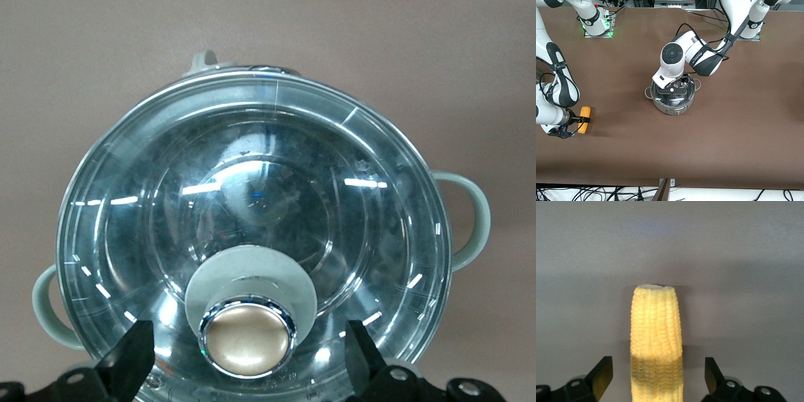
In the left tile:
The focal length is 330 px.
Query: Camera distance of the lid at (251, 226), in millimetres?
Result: 190 millimetres
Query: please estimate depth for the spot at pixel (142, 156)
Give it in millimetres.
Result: 181 millimetres
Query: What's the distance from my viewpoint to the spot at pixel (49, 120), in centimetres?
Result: 30.6 centimetres
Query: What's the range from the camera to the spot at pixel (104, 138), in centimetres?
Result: 17.1 centimetres
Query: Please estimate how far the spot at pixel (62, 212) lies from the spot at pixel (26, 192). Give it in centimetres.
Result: 18.6 centimetres
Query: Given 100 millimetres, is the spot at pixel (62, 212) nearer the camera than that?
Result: No
